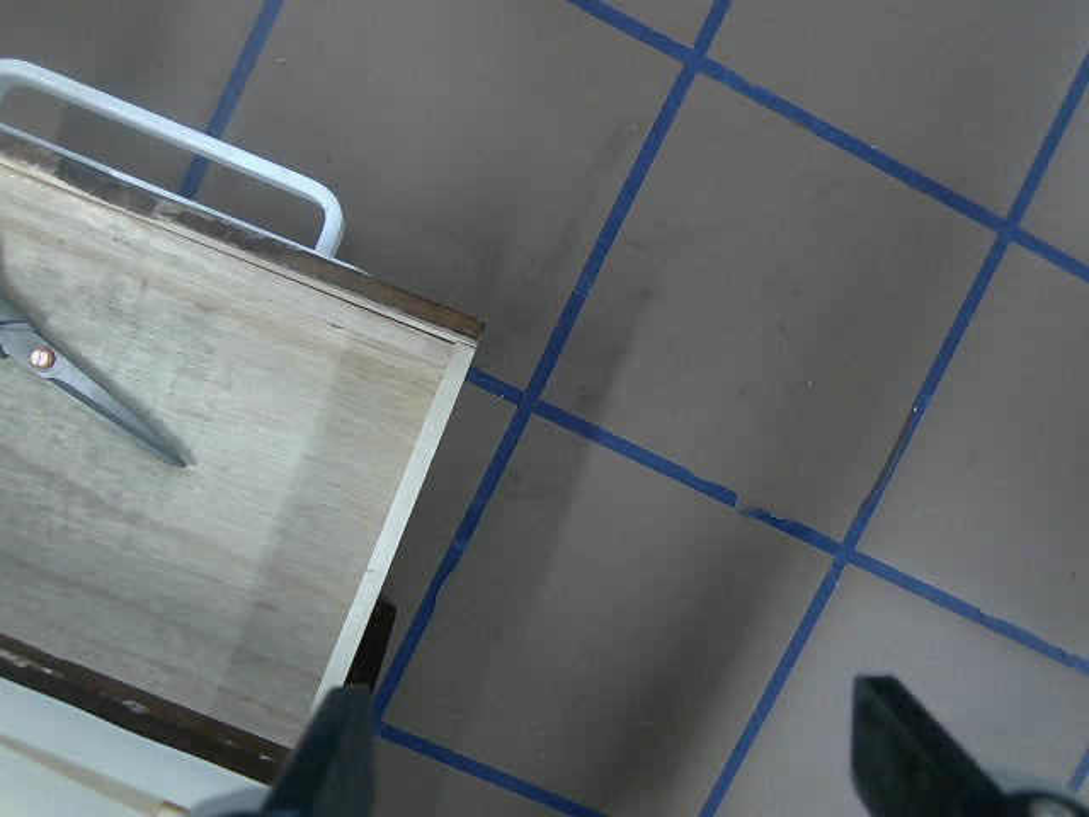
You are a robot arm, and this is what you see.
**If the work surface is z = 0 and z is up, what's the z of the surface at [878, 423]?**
0 mm.

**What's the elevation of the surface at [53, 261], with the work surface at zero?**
113 mm.

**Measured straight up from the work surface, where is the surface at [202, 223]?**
173 mm.

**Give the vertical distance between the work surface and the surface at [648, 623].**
0 mm.

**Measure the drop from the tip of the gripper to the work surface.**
356 mm.

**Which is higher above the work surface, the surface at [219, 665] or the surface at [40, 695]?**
The surface at [40, 695].

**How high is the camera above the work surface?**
508 mm.

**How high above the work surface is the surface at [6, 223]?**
113 mm.

